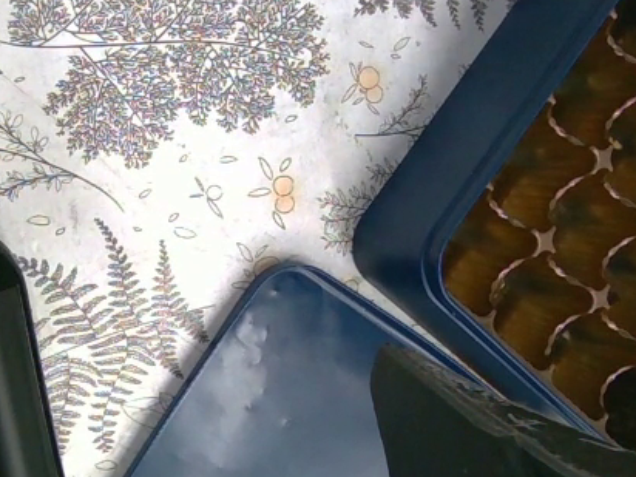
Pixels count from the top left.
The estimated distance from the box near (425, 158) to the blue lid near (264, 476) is 16.2 cm.
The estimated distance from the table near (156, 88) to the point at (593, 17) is 17.1 cm.
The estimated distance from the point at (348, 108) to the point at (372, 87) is 1.5 cm.
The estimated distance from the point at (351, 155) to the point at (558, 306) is 11.9 cm.
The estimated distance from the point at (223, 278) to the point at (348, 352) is 7.3 cm.
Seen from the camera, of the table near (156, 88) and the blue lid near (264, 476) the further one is the blue lid.
